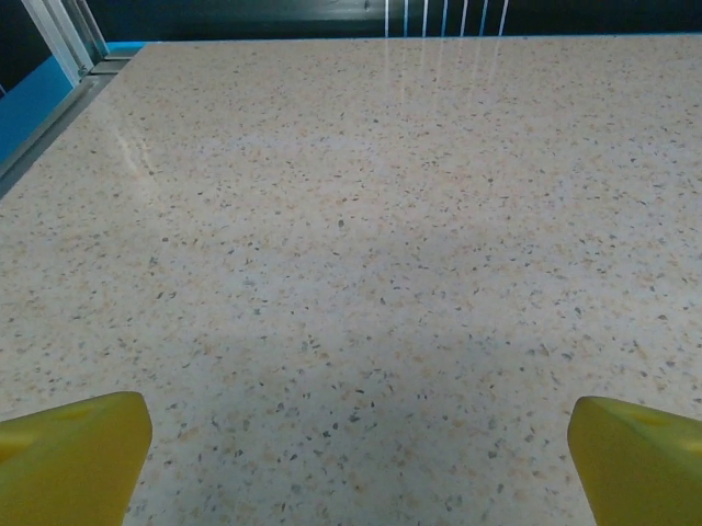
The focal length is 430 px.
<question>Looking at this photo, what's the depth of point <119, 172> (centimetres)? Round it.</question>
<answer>28 centimetres.</answer>
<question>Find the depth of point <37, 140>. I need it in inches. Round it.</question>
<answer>13 inches.</answer>
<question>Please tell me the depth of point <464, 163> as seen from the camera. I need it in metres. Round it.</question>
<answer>0.27 metres.</answer>
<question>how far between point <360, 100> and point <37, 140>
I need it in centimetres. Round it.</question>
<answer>26 centimetres.</answer>
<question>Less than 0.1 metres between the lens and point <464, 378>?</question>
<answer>No.</answer>
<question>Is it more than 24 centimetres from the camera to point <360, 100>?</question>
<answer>Yes.</answer>
